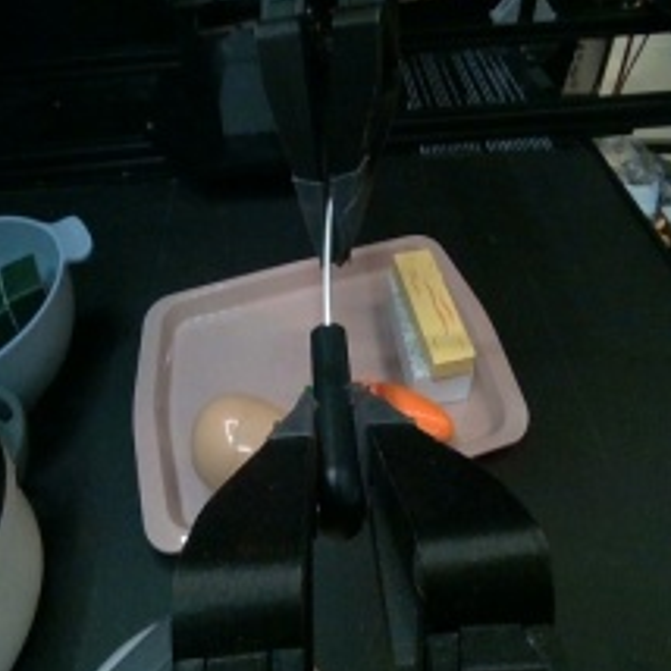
> From the camera's point of view, is the white bowl near (14, 246) more than 9 inches away?
Yes
> The spot at pixel (471, 619) and the spot at pixel (208, 440): distance, in inches?
9.0 inches
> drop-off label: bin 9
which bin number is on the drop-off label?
The drop-off label says bin 9.
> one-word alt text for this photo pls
Gripper
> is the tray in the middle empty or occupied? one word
Occupied
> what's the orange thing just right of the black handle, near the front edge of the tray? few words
an orange carrot-like object
